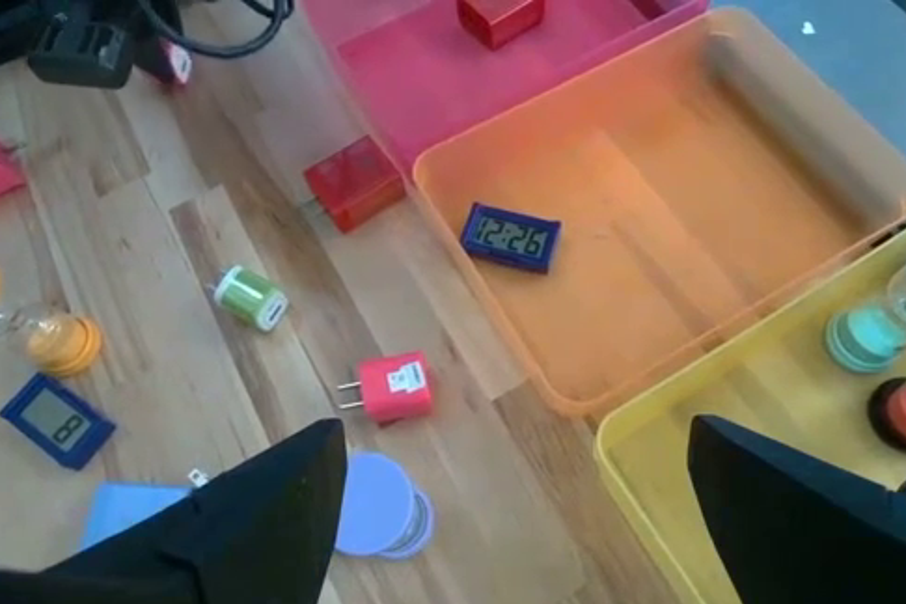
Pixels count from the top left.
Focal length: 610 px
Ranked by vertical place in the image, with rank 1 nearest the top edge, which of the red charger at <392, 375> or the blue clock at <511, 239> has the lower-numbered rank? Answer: the blue clock
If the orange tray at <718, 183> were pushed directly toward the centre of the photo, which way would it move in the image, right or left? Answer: left
